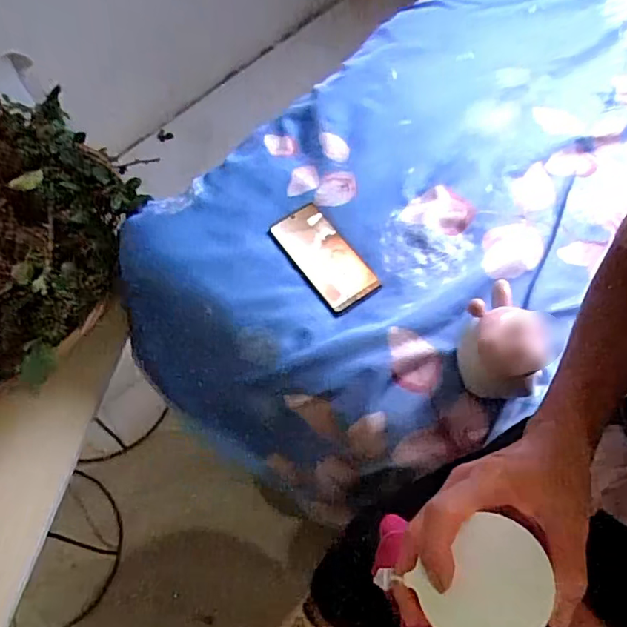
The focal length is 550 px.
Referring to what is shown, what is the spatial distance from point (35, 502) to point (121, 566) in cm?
44.2

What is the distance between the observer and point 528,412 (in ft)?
2.024

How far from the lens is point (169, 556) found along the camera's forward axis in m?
1.111

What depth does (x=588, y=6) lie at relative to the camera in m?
0.942

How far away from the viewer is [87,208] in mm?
845

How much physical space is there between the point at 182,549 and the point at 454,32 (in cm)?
108.4

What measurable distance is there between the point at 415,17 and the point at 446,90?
7.13 inches

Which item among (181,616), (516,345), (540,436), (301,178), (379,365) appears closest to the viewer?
(540,436)

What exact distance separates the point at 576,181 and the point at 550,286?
0.170 meters

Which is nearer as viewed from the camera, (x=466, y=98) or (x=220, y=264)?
(x=220, y=264)

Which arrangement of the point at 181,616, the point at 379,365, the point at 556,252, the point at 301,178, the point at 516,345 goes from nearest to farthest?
1. the point at 516,345
2. the point at 379,365
3. the point at 556,252
4. the point at 301,178
5. the point at 181,616

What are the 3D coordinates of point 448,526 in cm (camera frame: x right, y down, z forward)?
(7.6, 11.9, 29.2)

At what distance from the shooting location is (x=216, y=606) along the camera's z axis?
107.9cm

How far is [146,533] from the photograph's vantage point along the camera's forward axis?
3.703ft

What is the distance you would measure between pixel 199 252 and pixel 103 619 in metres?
0.802

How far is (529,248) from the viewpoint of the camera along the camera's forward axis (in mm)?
724

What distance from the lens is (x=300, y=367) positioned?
2.182 ft

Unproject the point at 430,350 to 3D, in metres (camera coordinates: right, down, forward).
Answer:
(0.144, 0.047, 0.660)

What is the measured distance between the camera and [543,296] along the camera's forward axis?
2.291 ft

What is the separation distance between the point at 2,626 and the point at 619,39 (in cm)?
121.9

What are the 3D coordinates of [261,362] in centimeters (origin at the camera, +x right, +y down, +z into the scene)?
(-6.1, 6.4, 68.4)

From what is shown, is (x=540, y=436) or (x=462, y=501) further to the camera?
(x=540, y=436)
